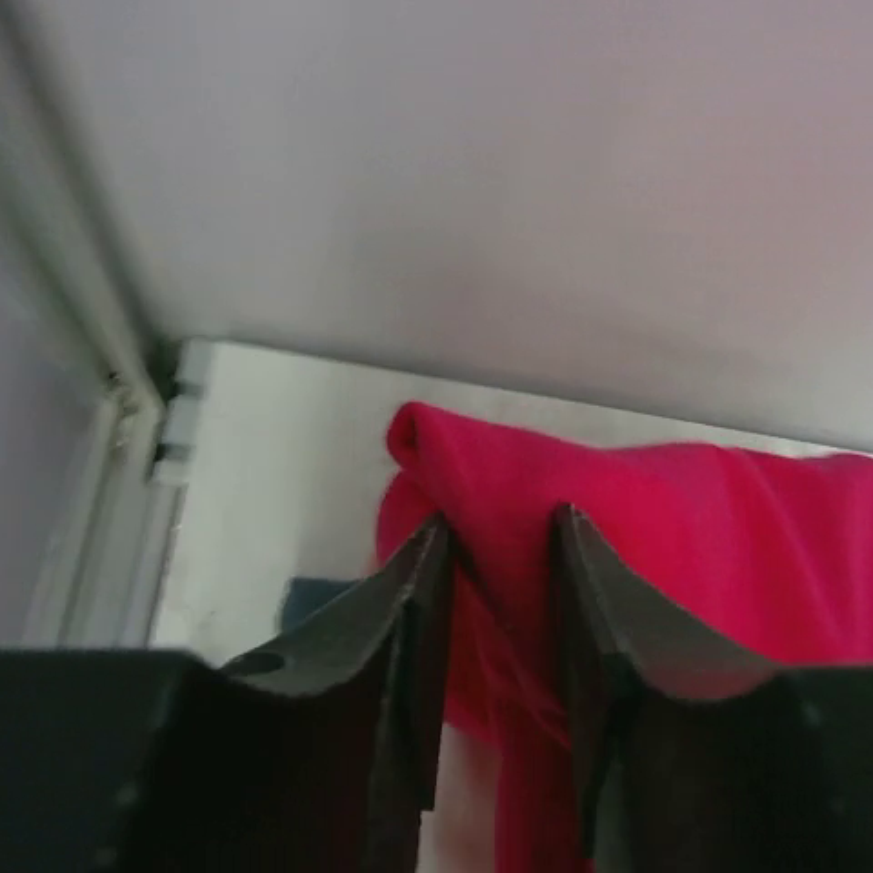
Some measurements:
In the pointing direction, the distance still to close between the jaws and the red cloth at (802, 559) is 3.2 cm.
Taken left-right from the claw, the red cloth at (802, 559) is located 9.3 cm right.
